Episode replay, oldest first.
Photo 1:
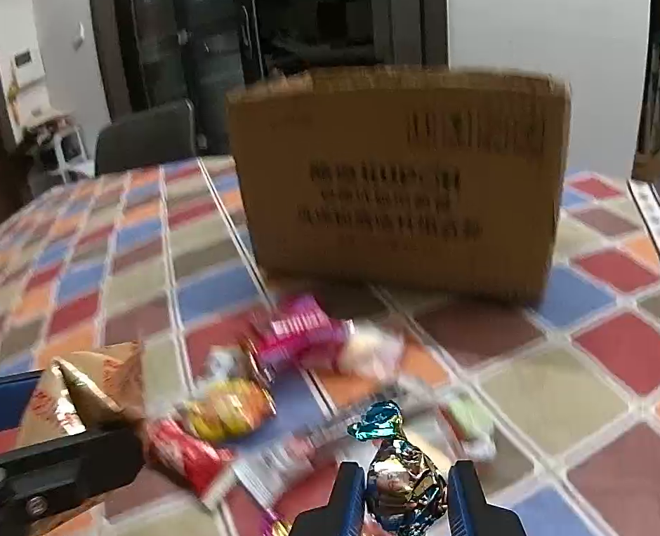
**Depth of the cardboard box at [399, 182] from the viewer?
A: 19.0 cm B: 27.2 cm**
B

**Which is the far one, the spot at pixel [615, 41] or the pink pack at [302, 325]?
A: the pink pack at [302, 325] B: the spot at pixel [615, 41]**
B

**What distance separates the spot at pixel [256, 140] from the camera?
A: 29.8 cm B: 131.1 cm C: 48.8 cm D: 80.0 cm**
A

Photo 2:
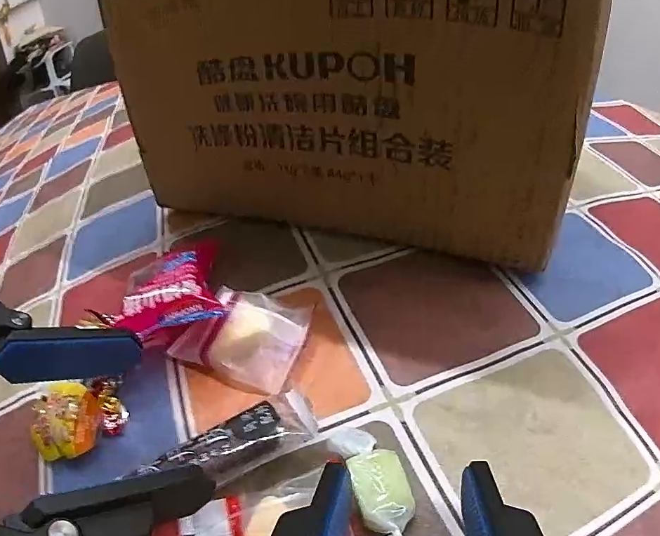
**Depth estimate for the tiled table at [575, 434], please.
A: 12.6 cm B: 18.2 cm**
A

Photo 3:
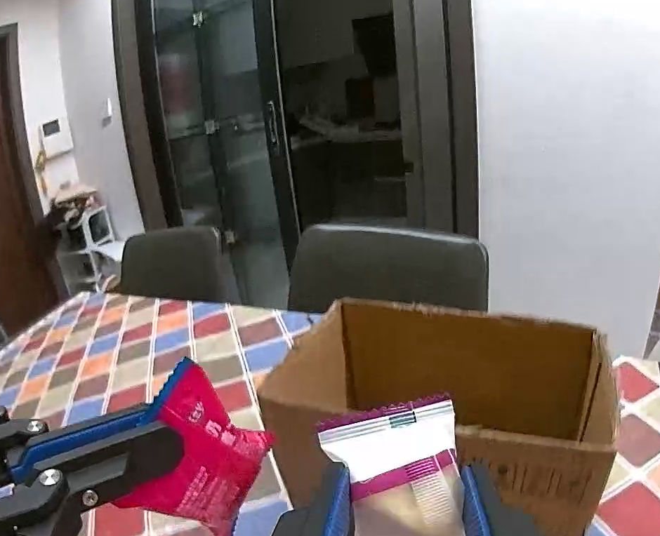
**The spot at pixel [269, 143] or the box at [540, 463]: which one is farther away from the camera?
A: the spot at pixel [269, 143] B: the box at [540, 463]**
A

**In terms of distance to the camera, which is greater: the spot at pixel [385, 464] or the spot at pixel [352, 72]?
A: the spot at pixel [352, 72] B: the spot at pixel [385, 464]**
A

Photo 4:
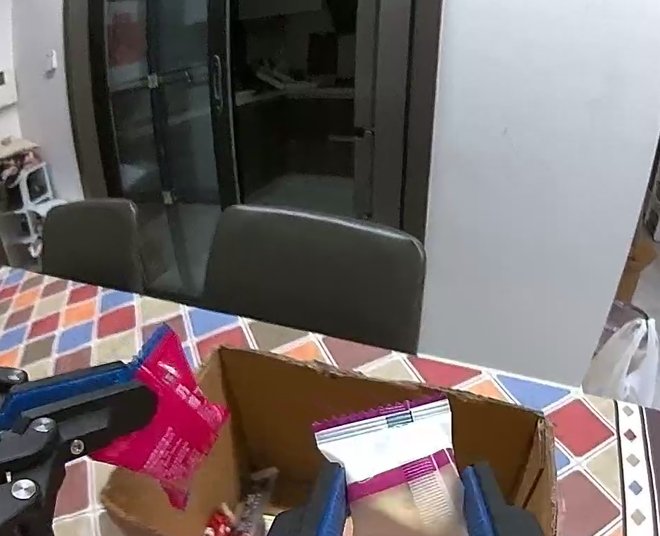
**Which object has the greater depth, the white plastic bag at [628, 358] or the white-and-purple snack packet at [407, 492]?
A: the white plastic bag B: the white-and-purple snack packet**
A

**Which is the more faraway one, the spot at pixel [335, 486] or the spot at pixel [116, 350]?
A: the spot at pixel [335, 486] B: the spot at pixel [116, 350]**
B

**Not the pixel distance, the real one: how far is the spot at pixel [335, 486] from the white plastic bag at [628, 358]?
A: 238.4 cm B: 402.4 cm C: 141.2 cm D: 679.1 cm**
C

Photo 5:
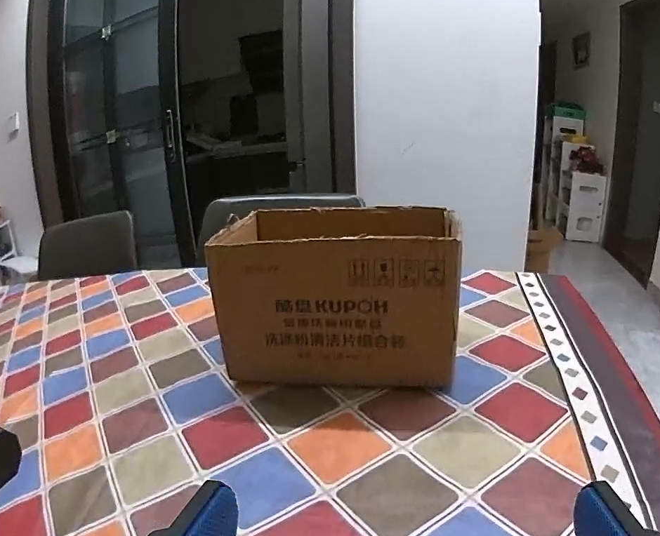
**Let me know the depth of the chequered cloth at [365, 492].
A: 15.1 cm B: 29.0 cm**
B

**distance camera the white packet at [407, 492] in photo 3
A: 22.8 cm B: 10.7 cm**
B

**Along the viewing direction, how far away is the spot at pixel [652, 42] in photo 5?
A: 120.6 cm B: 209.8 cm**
B

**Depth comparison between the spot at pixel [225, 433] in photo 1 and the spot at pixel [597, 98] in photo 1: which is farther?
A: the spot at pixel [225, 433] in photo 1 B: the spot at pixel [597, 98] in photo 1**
B

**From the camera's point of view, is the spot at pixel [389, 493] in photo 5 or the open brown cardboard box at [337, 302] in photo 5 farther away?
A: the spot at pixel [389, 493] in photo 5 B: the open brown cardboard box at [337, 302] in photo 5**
B

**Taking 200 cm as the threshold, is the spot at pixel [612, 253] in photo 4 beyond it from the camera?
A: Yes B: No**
B

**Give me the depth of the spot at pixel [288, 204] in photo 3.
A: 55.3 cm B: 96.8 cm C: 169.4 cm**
C

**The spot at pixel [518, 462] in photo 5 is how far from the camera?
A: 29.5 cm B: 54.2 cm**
A

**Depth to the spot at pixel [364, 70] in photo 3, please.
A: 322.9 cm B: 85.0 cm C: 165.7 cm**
C

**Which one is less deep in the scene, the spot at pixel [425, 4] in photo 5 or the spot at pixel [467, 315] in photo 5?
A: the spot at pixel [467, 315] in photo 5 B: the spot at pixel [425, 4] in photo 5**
A

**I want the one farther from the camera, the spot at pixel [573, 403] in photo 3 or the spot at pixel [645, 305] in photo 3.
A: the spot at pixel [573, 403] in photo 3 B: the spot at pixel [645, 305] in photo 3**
B

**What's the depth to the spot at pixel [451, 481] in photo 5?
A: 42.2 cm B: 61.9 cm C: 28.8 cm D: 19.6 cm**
C

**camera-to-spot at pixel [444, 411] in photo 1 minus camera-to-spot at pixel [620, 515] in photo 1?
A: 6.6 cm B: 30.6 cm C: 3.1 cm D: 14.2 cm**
A

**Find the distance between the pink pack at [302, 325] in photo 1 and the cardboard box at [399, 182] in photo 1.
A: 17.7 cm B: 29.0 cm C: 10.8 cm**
C

